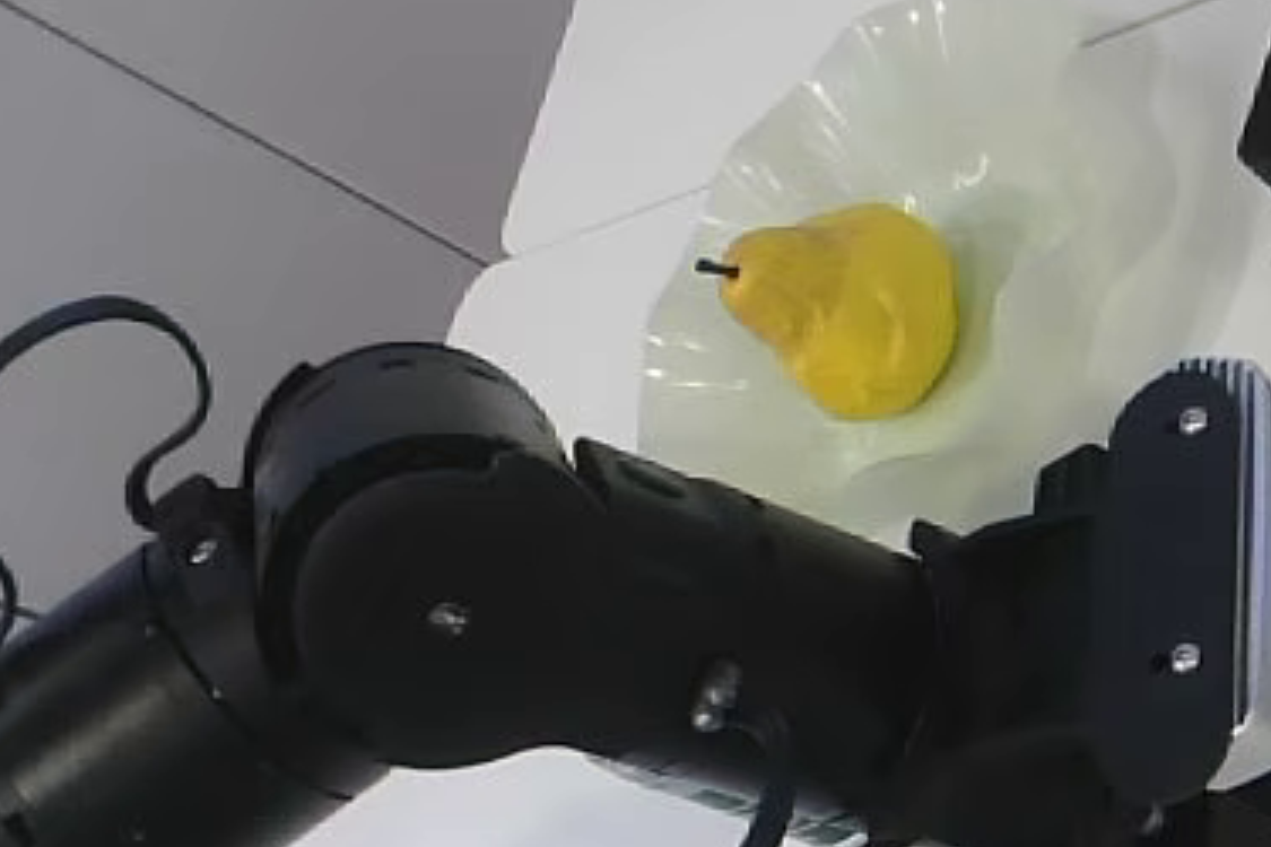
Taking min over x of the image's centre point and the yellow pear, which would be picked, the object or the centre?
The centre.
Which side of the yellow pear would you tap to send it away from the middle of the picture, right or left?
Left.
